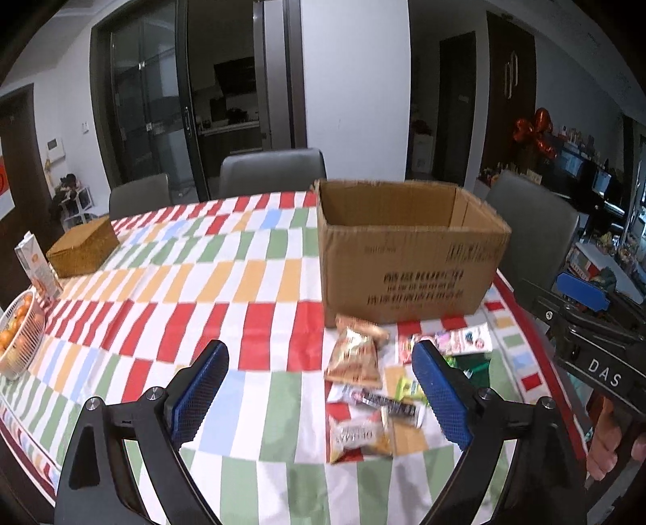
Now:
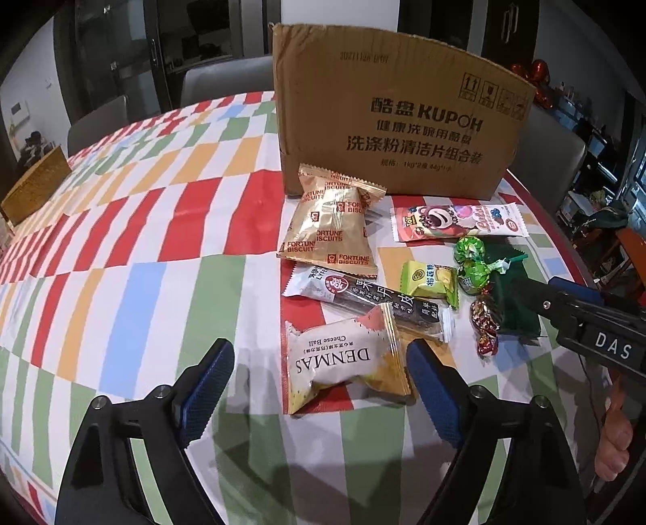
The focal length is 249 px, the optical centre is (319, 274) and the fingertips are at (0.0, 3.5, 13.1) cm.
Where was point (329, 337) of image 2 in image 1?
[353, 426]
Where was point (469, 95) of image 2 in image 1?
[454, 257]
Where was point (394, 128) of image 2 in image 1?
[399, 288]
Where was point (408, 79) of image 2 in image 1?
[410, 258]
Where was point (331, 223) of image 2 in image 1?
[355, 360]
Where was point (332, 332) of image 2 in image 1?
[354, 423]
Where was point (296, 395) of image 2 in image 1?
[335, 454]
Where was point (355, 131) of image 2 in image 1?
[372, 293]
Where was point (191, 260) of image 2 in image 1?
[264, 372]
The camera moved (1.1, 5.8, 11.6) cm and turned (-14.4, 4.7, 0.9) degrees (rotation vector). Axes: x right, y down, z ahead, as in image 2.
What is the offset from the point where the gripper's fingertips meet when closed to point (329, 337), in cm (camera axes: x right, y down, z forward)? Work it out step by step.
Same point in image 1: (353, 426)
Lens distortion: too large to triangulate
Depth by eye ≈ 11.1 cm
Right of the camera = (x - centre x) * depth / focal length = (329 - 319) * 11.1 / 249 = 0.4 cm
Down from the camera = (y - centre y) * depth / focal length = (337 - 274) * 11.1 / 249 = 2.8 cm
Offset = (right, down, depth) - fingertips = (0.4, 2.8, 11.1) - (0.0, 3.5, 13.1) = (0.4, -0.7, -2.0) cm
Would the fingertips close on that exact spot? maybe
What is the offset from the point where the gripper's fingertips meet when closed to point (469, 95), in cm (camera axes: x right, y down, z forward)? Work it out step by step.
Same point in image 1: (454, 257)
Lens distortion: too large to triangulate
Depth by eye ≈ 12.9 cm
Right of the camera ≈ 11.7 cm
Down from the camera ≈ -14.0 cm
Offset = (right, down, depth) - fingertips = (11.7, -14.0, 12.9) - (0.0, 3.5, 13.1) = (11.7, -17.5, -0.2) cm
Would the fingertips close on that exact spot? no
